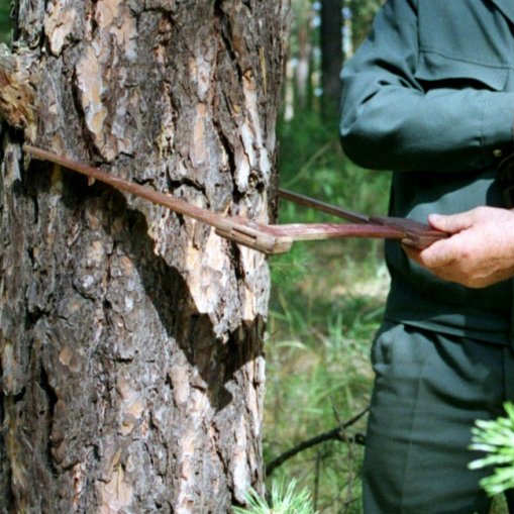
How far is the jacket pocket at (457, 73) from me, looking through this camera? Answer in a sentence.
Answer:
In this image, the depth of the jacket pocket at (457, 73) is roughly 1.60 m.
